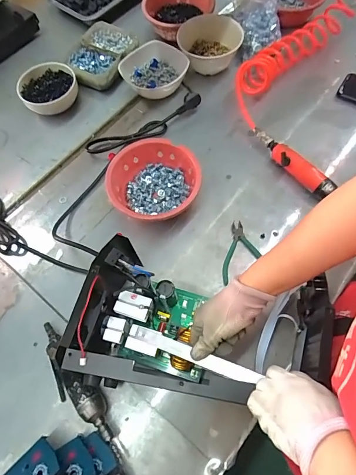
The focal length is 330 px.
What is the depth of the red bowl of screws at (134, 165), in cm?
66.0
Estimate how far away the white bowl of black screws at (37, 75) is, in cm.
80.7
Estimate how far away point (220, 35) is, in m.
0.77
